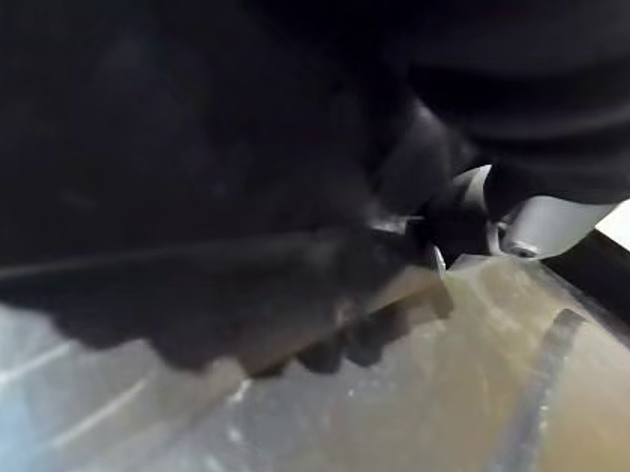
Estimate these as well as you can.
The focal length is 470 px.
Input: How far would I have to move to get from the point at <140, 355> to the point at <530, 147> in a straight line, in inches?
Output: Approx. 3.1 in.
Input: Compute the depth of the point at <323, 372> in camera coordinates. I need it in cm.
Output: Approx. 10.4 cm.
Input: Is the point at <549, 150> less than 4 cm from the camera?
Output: No.
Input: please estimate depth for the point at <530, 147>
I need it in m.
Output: Approx. 0.091 m.
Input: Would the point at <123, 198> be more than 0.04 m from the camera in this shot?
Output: Yes.
